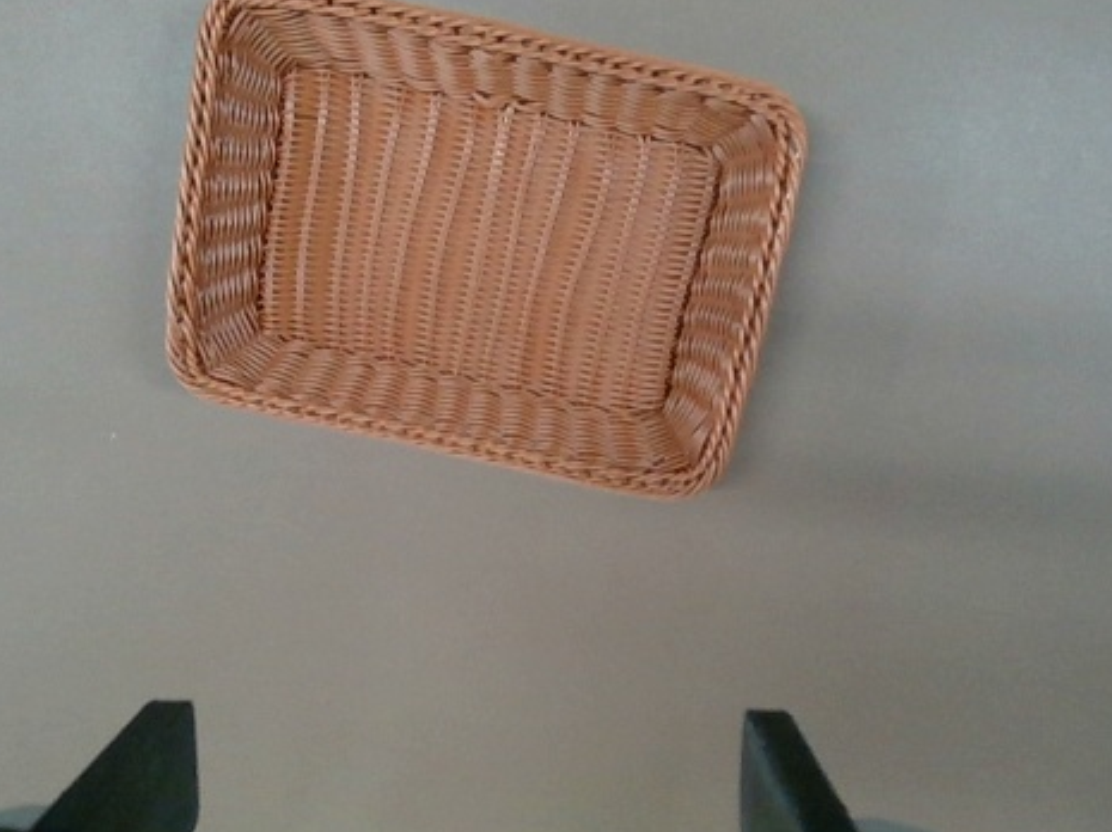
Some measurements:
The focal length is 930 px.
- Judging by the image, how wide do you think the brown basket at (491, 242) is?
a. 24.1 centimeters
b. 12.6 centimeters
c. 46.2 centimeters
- a.
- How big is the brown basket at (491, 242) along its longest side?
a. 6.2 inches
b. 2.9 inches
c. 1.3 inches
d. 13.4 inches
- d.
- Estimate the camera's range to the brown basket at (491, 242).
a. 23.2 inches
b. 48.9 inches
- a.
